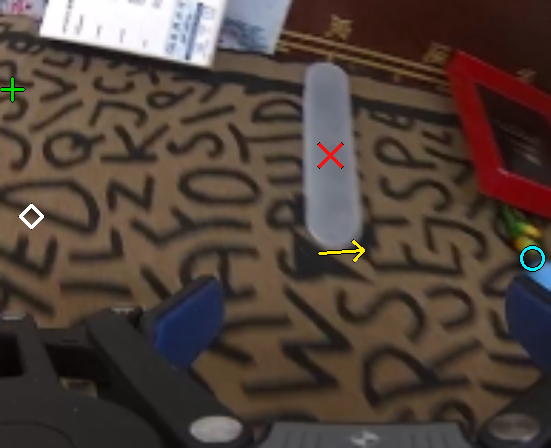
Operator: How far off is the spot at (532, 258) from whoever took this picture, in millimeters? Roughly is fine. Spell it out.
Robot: two hundred fifty millimetres
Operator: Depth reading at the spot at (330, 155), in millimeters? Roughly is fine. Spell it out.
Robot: two hundred seventy-three millimetres
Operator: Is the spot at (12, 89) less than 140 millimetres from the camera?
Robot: no
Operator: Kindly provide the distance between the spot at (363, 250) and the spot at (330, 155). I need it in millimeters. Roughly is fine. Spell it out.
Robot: fifty-eight millimetres
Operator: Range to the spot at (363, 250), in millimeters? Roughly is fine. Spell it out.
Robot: two hundred fifty millimetres
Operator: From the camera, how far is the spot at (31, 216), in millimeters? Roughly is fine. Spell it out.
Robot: two hundred twenty-four millimetres
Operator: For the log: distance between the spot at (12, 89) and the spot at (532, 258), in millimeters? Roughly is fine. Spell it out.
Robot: three hundred fifteen millimetres
